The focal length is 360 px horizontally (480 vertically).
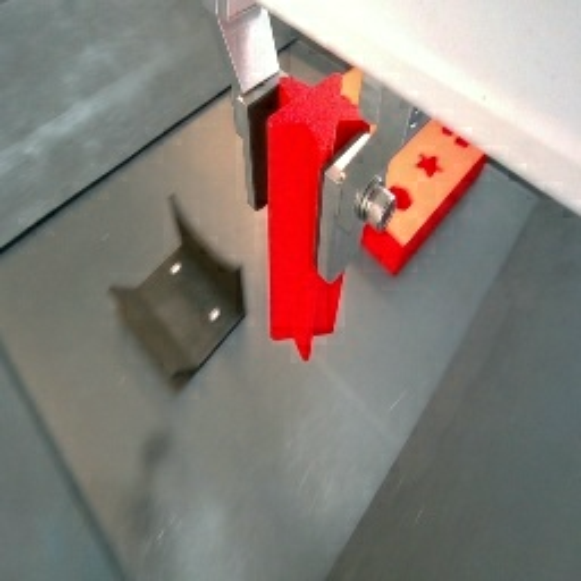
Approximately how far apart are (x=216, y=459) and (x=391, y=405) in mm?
193

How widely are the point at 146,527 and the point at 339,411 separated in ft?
0.693

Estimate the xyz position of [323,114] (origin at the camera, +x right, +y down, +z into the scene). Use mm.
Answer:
(13, -45, 119)

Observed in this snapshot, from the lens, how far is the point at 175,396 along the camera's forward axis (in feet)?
1.287

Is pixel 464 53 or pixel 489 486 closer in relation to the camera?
pixel 464 53

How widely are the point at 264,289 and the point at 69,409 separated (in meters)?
0.242

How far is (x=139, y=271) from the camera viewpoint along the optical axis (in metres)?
0.463

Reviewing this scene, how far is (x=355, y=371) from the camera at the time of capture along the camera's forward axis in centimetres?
40.8

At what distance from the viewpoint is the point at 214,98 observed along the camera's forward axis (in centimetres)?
62.2

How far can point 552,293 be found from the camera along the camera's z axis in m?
0.381

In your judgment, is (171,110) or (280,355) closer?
(280,355)

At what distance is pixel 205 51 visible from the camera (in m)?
0.610

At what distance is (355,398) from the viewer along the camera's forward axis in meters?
0.394

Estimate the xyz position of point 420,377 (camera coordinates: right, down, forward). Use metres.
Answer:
(0.157, 0.076, 0.405)

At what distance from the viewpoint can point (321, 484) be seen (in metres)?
0.355

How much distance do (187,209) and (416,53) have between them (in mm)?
474

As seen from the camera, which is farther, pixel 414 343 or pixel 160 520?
pixel 414 343

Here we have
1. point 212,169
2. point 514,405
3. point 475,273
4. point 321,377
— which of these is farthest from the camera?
point 212,169

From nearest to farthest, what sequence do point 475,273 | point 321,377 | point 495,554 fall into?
point 495,554, point 321,377, point 475,273

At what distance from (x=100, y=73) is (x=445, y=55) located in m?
0.592

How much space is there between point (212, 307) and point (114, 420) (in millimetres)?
141

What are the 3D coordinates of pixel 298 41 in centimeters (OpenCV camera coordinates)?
(2.9, -37.3, 70.4)

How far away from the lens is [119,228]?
0.493 m
